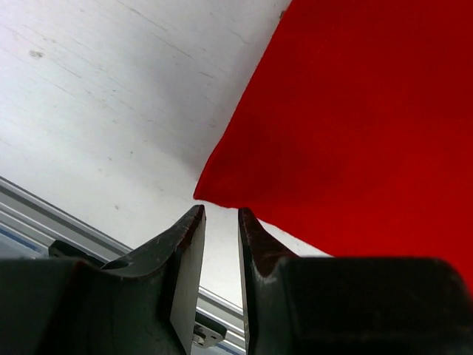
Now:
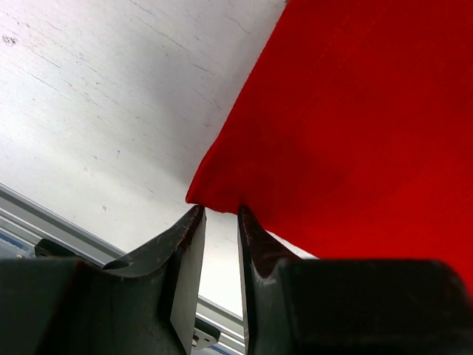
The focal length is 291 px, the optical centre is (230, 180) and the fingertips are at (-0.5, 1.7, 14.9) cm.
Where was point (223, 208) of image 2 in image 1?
[228, 204]
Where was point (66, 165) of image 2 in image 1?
[82, 167]
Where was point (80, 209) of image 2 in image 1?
[93, 210]
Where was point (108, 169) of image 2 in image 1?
[121, 170]
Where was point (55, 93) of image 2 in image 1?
[75, 101]
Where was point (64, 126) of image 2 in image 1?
[82, 130]
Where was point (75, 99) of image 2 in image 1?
[93, 105]
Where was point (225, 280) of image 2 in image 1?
[230, 276]
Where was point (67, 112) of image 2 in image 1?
[85, 118]
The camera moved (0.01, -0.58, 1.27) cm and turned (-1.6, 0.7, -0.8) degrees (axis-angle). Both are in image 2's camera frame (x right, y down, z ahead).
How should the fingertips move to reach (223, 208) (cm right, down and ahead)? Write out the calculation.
In image 1: (228, 204)
Lens distortion: small
Corrected for the turn = (228, 204) rotated by (1.6, -0.7, 0.8) degrees = (224, 196)
Parallax in y = 196 - 208 = -12 px
Pixels from centre = 196 - 180 = 16 px
Depth = (focal length × move down - pixels from centre × move ahead) / parallax = (291 × (-0.58) - 16 × 1.27) / (-12) = (-168.78 - 20.32) / (-12) = -189.1 / (-12) = 15.8 cm
Right of the camera = (x - centre x) × depth / focal length = (223 - 230) × 15.8 / 291 = -0.4 cm
Down from the camera = (y - centre y) × depth / focal length = (208 - 180) × 15.8 / 291 = 1.5 cm
From the fingertips = (right, down, depth) - fingertips = (-0.4, 1.5, 15.8) - (-0.5, 1.7, 14.9) = (0.1, -0.2, 0.9) cm
Between the fingers? maybe
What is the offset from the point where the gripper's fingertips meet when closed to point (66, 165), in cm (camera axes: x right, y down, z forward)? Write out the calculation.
In image 1: (82, 167)
Lens distortion: small, but the point shifts too little to triangulate reliably
Depth by eye ≈ 17.3 cm
Right of the camera ≈ -9.9 cm
Down from the camera ≈ -0.9 cm
From the fingertips = (right, down, depth) - fingertips = (-9.9, -0.9, 17.3) - (-0.5, 1.7, 14.9) = (-9.4, -2.6, 2.4) cm
Between the fingers? no
